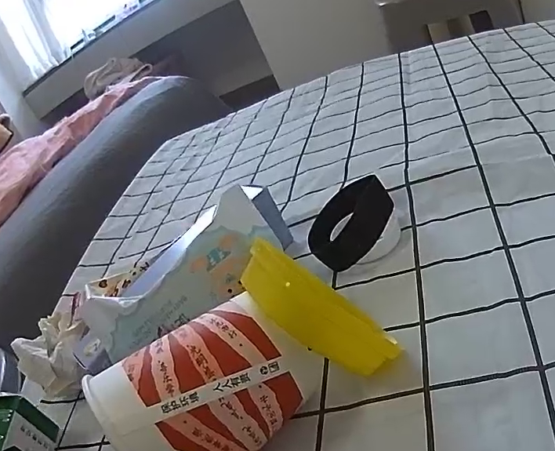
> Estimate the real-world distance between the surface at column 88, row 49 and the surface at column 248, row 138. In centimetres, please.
~225.0 centimetres
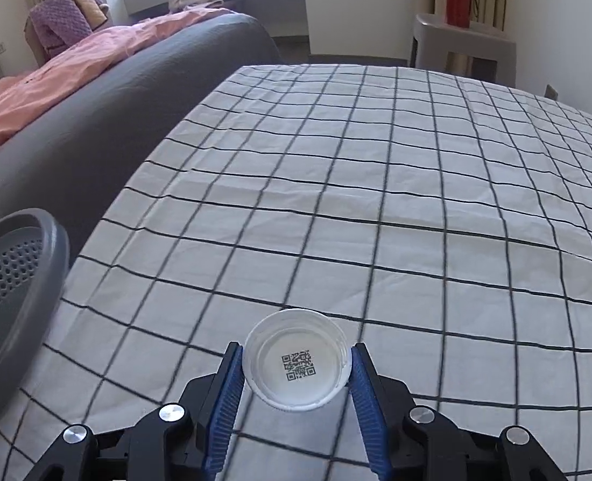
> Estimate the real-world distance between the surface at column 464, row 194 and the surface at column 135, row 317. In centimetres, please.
~26.0 centimetres
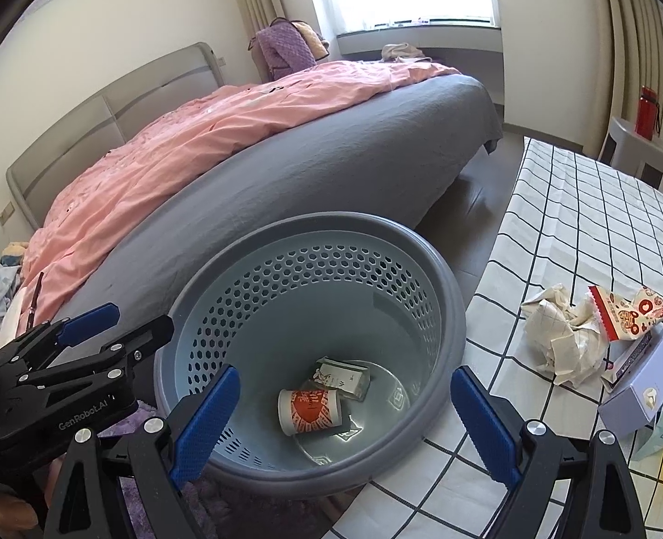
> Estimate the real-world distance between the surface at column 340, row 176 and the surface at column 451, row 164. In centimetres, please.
~45.9 centimetres
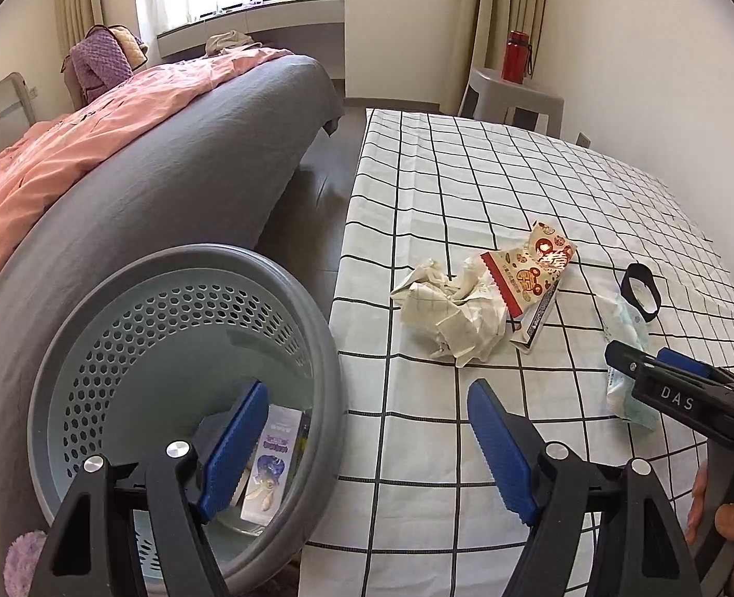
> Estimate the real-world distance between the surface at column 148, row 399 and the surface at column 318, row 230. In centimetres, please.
~81.3 centimetres
